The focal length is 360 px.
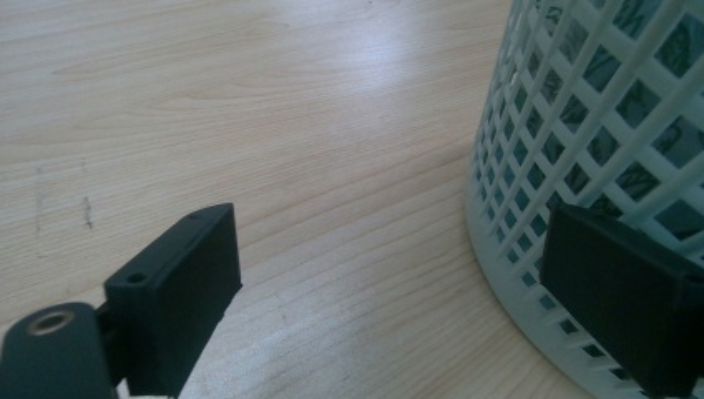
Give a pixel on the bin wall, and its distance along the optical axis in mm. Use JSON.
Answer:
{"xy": [581, 125], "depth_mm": 84}

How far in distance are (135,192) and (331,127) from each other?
113 mm

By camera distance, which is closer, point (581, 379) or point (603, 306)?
point (603, 306)

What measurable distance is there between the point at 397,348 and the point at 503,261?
5.7cm

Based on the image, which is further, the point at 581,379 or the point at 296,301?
the point at 296,301

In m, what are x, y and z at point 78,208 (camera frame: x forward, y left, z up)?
(0.181, 0.138, -0.004)

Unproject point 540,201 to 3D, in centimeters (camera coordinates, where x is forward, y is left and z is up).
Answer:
(10.4, -5.4, -0.1)

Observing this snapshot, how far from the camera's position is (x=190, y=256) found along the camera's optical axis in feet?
0.237

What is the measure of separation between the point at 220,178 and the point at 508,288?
15.2 cm

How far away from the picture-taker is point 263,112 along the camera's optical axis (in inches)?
8.80

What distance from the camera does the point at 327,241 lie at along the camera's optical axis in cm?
17.9

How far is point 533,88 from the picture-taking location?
98 mm

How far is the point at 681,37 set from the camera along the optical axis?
6.4 cm

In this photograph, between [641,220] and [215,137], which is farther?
[215,137]

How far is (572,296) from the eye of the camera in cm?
8.4

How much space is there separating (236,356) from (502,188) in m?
0.125

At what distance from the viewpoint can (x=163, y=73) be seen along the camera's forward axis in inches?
9.31

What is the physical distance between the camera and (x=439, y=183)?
7.94 inches
